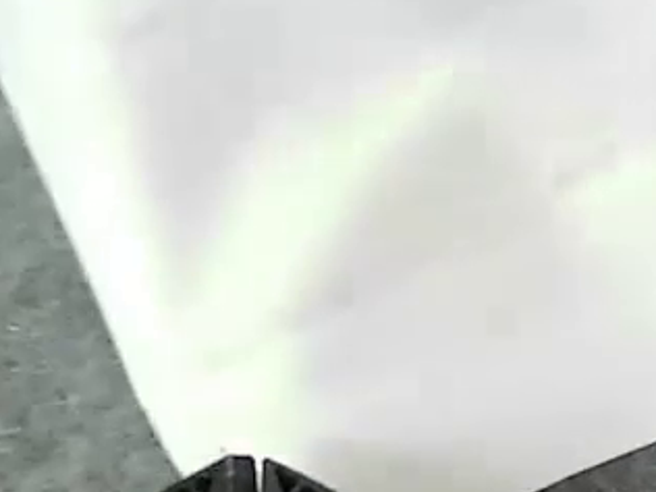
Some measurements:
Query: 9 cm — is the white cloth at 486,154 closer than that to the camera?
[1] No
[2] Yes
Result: [1]
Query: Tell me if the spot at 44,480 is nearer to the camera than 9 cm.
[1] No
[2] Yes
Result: [1]
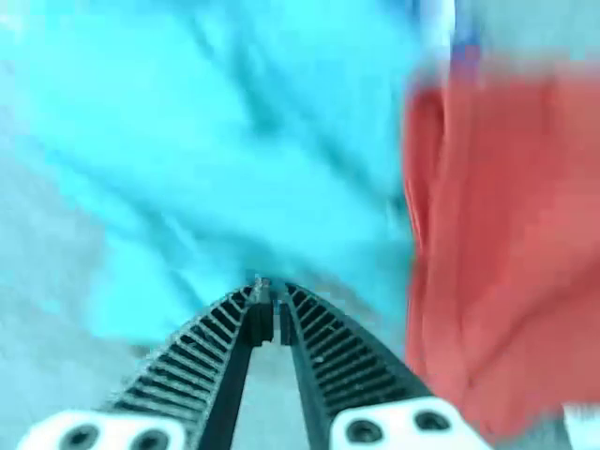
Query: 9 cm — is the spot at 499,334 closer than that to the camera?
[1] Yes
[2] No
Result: [2]
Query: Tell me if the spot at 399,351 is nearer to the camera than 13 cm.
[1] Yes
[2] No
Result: [2]
